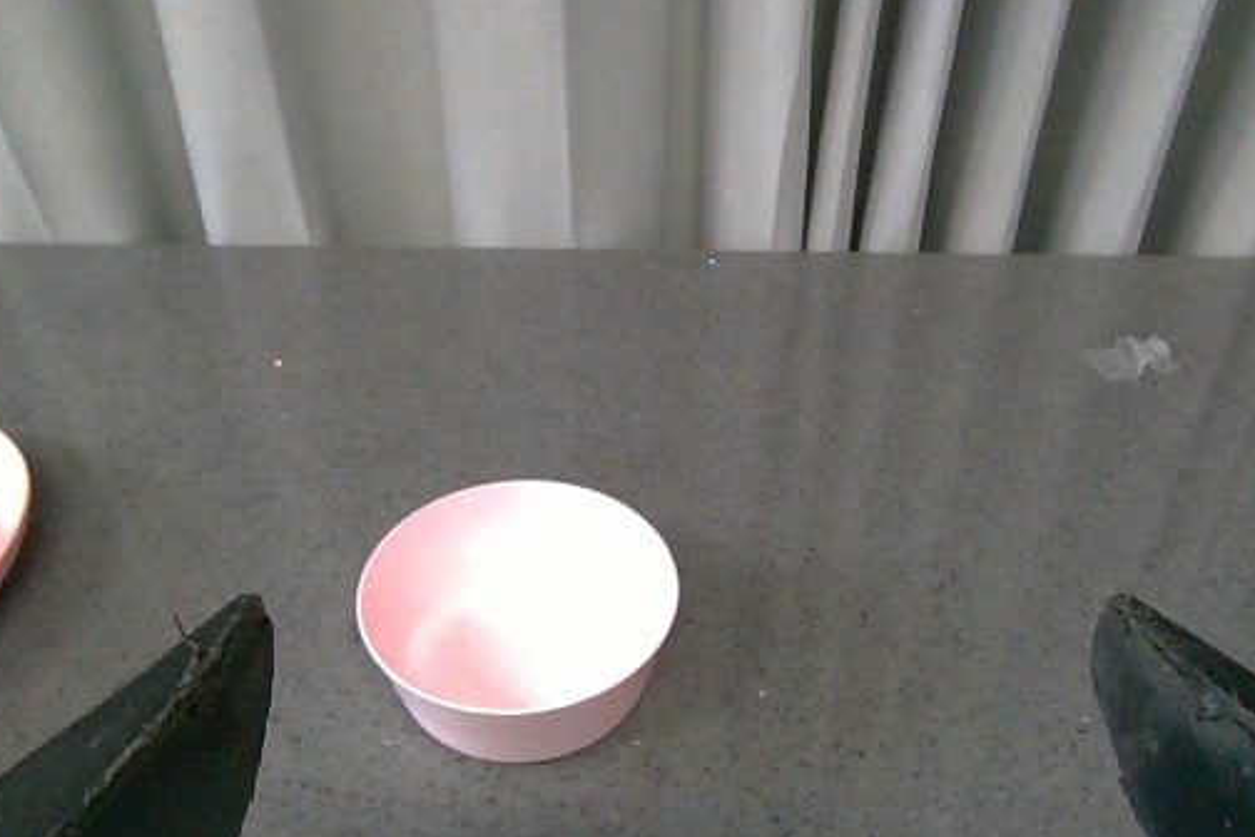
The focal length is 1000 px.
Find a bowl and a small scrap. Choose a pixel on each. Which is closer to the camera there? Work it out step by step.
Bowl: at (519, 626), depth: about 40.9 cm
Small scrap: at (1129, 354), depth: about 59.8 cm
Compare the depths: 40.9 < 59.8
Closer to the camera: bowl
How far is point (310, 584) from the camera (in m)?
0.43
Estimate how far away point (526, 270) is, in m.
0.71
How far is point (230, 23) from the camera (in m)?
0.64
